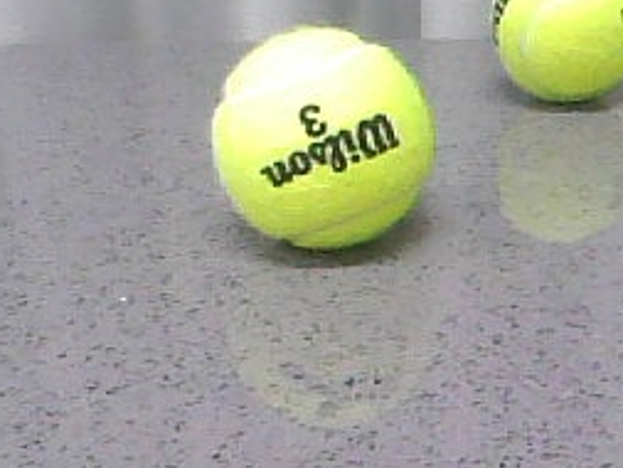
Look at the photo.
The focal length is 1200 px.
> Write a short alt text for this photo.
Two yellow-green tennis balls rest on a shiny, speckled grey surface.
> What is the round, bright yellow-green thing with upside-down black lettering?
A tennis ball
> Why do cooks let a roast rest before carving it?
Resting lets the juices settle back into the meat, so less runs out when it is cut.
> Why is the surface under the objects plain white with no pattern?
The surface isn't plain white; it is greyish with dark speckles.
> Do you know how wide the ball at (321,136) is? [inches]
2.6 inches
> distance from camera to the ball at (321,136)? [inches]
13.7 inches
